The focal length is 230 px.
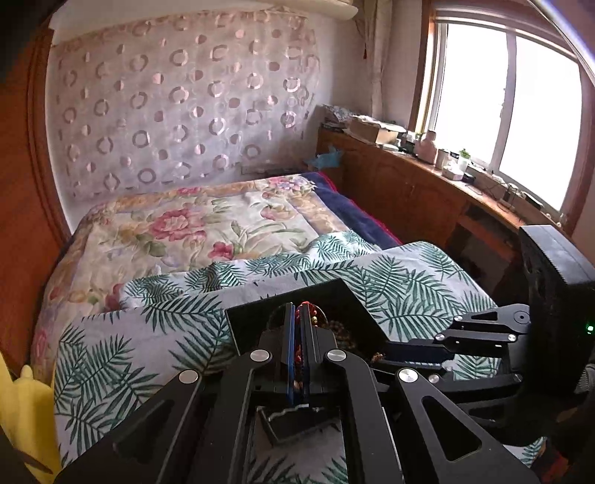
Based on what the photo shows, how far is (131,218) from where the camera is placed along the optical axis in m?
0.869

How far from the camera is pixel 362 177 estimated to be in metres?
1.673

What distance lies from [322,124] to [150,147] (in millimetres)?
1562

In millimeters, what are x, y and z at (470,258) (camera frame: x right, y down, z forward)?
(1227, 37, 1285)

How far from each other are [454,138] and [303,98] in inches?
52.19

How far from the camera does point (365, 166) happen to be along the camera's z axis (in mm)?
1603

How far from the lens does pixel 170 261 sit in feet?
2.276

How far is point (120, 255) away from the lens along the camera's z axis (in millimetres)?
674

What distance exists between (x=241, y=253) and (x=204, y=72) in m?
1.533

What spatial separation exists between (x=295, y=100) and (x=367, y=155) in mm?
814

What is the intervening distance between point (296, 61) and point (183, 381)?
2.165 metres

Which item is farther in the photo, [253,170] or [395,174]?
[253,170]

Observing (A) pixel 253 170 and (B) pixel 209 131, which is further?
(A) pixel 253 170

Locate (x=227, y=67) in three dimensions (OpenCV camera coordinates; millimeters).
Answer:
(-538, -1433, 1272)

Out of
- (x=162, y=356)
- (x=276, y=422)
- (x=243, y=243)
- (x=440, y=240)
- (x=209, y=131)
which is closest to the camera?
(x=276, y=422)

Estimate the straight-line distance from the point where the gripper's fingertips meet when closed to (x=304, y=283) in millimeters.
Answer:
180

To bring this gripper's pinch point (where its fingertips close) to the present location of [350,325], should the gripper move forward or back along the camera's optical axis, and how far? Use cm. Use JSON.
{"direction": "forward", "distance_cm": 10.5}

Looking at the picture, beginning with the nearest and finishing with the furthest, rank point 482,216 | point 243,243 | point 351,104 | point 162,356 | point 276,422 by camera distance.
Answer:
1. point 276,422
2. point 162,356
3. point 243,243
4. point 482,216
5. point 351,104

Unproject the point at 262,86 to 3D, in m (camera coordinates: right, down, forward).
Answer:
(-0.283, -1.355, 1.492)

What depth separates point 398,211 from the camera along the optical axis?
144.9cm

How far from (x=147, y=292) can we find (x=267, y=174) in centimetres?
168.9

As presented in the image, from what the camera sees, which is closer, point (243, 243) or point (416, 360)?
point (416, 360)

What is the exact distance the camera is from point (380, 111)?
5.517ft

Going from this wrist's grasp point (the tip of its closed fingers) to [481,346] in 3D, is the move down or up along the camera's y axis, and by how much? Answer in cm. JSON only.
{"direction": "down", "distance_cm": 3.3}

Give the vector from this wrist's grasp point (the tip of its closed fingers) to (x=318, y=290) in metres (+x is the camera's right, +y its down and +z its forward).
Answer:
(0.022, 0.004, 0.103)

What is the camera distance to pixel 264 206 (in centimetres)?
106.5

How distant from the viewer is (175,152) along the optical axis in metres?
1.521
